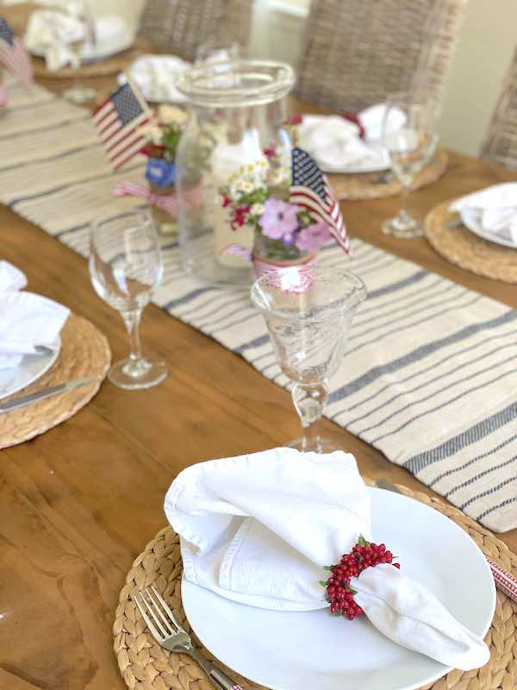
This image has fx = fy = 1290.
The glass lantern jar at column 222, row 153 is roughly 0.5 feet across.
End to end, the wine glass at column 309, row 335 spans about 0.6 feet.
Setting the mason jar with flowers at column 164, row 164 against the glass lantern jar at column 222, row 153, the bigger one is the glass lantern jar.
